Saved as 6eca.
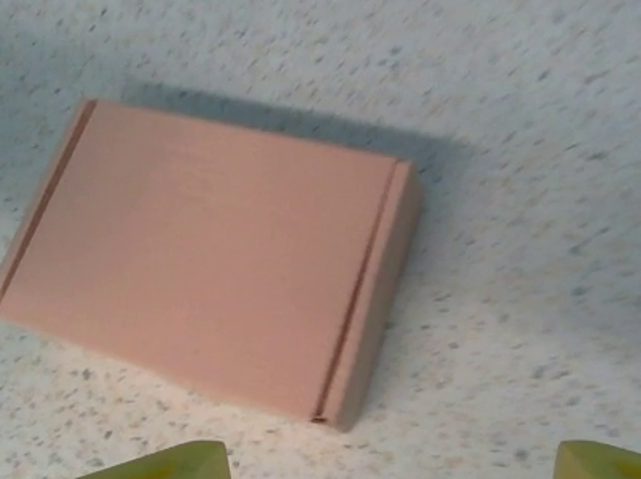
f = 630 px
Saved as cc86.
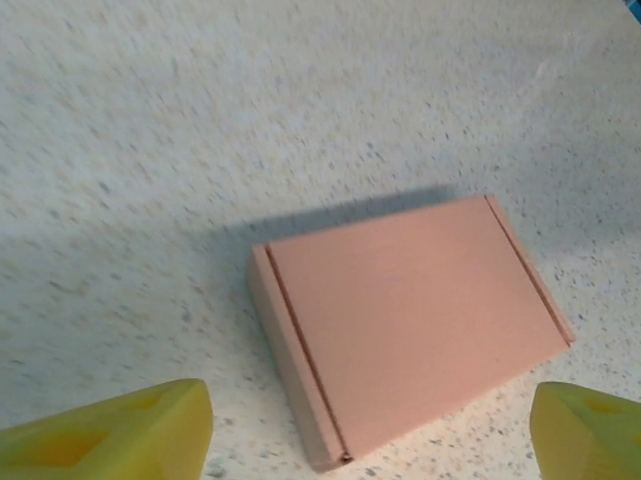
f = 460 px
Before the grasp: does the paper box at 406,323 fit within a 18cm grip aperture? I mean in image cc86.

Yes

